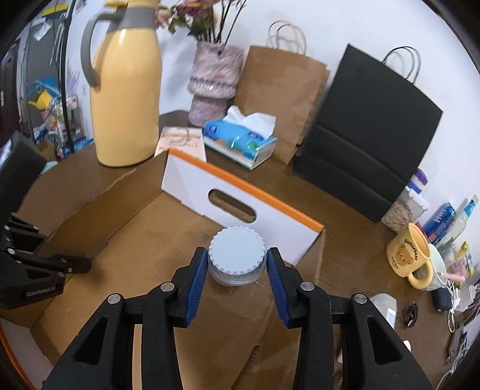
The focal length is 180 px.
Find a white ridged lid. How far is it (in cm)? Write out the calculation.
Position in the image: (237, 248)
Endpoints: (209, 256), (264, 256)
Apparent size = 264 - 209 = 55 px
True size ≈ 3.5 cm
Depth = focal length · true size / apparent size = 180 · 3.5 / 55 = 11.5 cm
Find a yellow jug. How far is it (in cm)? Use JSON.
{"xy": [124, 75], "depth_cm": 18.1}
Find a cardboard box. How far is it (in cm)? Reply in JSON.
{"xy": [142, 233], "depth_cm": 20.7}
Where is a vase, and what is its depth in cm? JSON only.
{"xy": [217, 64], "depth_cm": 33.2}
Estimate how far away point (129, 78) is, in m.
0.189
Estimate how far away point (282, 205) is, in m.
0.197
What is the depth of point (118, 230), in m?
0.199
